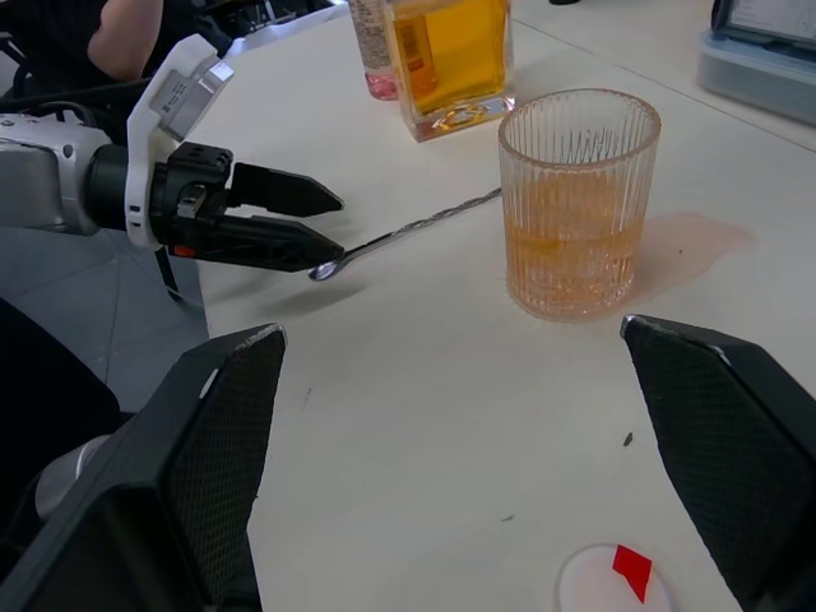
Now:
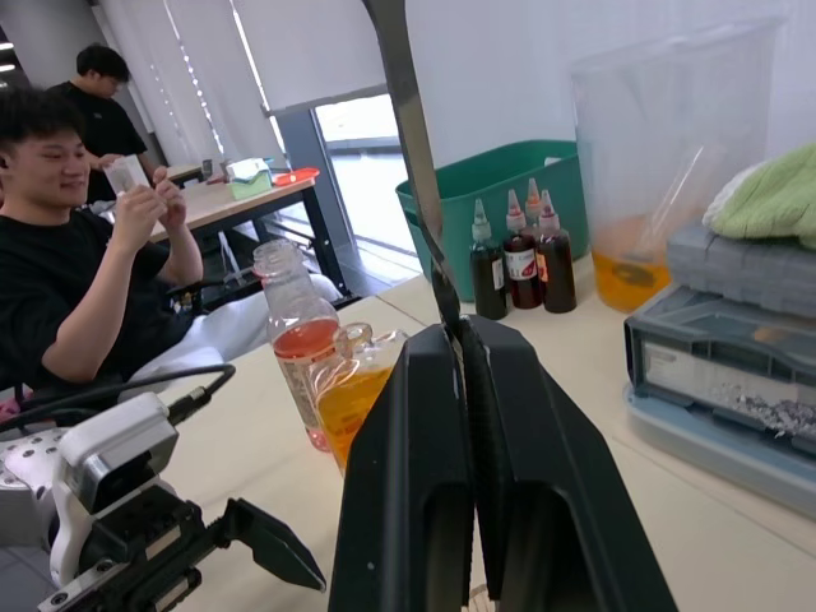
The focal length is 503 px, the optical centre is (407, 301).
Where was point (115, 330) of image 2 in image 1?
[157, 24]
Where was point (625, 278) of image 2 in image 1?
out of view
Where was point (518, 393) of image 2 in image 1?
on the gripper
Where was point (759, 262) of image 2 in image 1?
out of view
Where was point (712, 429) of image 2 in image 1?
[788, 60]
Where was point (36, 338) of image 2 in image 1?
[77, 22]
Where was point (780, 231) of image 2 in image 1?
out of view
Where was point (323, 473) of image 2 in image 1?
[382, 110]
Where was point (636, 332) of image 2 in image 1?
out of view
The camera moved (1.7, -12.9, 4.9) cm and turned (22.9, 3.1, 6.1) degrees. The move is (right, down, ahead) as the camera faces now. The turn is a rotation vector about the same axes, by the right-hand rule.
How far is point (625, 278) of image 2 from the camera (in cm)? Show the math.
Same point in image 1: out of view, so can't triangulate
Depth: about 52.8 cm
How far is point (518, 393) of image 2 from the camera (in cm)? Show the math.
Same point in image 1: it moves with the camera, so can't triangulate
Depth: about 6.9 cm
